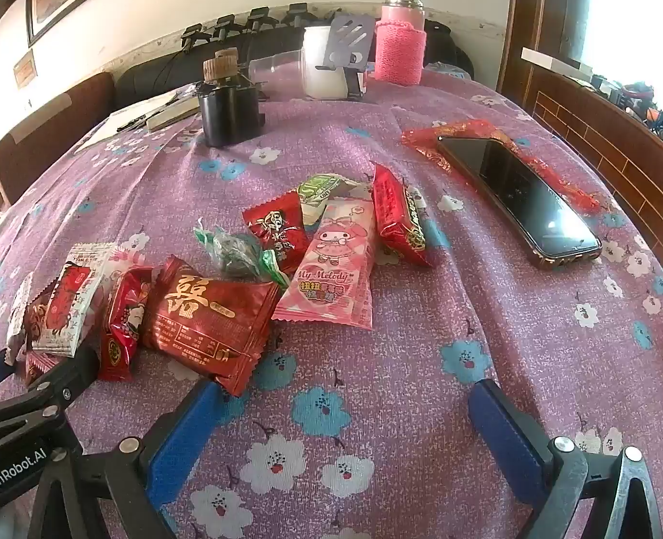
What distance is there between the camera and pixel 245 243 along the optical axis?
0.144 metres

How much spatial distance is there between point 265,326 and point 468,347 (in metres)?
0.088

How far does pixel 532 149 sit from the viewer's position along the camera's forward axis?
0.796 ft

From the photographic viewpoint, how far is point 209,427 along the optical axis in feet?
0.297

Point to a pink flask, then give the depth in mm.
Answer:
[399, 46], 350 mm

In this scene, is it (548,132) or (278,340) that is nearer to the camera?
(278,340)

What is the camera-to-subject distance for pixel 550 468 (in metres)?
0.046

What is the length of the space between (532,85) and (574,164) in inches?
43.43

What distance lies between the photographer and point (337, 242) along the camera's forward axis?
0.139m

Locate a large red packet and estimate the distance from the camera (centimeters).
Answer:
(206, 321), 11.4 centimeters

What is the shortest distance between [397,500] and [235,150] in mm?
279

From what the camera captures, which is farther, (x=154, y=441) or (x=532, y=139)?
(x=532, y=139)

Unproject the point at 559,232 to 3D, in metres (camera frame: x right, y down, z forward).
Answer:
(0.155, -0.029, 0.158)

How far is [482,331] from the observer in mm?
120

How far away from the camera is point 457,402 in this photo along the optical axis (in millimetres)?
102

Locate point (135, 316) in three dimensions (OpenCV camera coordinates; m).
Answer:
(-0.096, 0.021, 0.121)

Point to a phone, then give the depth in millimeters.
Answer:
(519,201), 180 millimeters

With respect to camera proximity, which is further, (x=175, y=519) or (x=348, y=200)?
(x=348, y=200)

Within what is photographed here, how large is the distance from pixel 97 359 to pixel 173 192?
0.491ft

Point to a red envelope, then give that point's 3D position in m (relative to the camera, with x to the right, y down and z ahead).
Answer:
(433, 138), at (0.090, -0.121, 0.241)

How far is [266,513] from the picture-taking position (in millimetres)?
77
